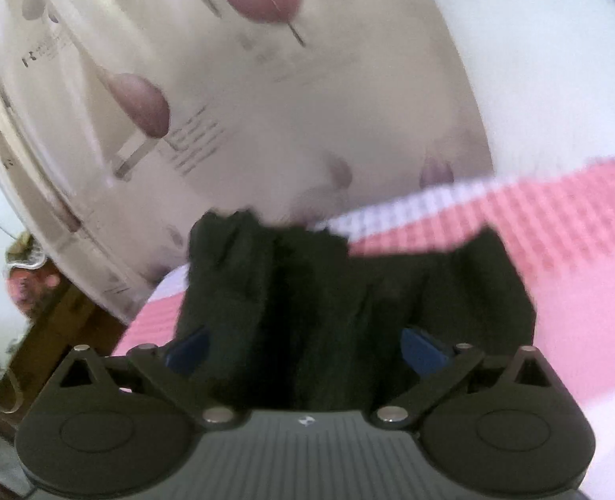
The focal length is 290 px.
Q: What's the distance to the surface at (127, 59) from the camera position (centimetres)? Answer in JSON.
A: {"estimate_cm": 31.5}
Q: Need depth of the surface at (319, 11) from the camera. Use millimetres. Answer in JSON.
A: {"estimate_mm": 227}
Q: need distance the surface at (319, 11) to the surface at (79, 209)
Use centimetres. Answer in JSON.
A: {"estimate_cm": 78.7}
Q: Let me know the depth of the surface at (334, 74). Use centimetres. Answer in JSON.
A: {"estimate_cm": 27.8}
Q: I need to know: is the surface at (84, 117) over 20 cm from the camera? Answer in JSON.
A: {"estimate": true}
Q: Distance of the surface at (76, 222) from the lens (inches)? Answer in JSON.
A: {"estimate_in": 27.4}
